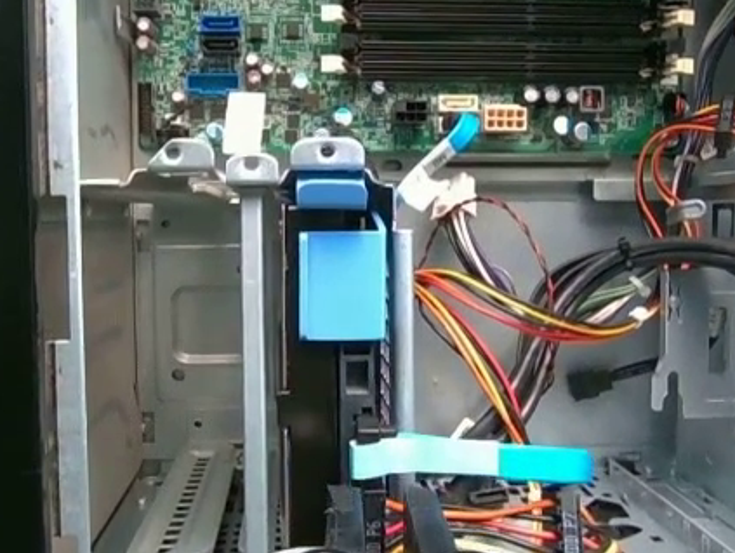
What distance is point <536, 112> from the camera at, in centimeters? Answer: approx. 30.7 centimeters
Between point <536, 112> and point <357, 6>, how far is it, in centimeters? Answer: approx. 9.2 centimeters
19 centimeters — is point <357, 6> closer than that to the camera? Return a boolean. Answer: false
